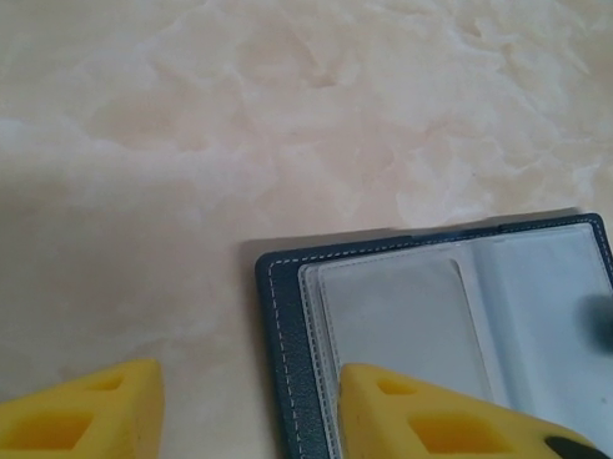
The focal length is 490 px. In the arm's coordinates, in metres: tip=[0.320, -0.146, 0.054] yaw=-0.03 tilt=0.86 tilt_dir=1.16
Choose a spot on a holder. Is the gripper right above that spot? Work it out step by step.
Holder: pixel (456, 316)
Spot straight below the gripper: (189, 380)
Offset right in the image ~ 0.084 m
Offset up in the image ~ 0.020 m
Image right, in the arm's axes = (cos(yaw), sin(yaw)) = (cos(-0.03), sin(-0.03)) = (1.000, -0.030)
Image up, in the arm's axes = (-sin(yaw), cos(yaw)) = (0.030, 1.000)
Move = offset right * image right + offset up * image up = 0.084 * (1.000, -0.030) + 0.020 * (0.030, 1.000) = (0.085, 0.017) m
New position = tip + move = (0.320, -0.146) + (0.085, 0.017) = (0.405, -0.129) m
Distance to move = sqrt(0.085**2 + 0.017**2) = 0.087 m
Lined up (within 0.02 m)? 0.087 >= 0.02, so no
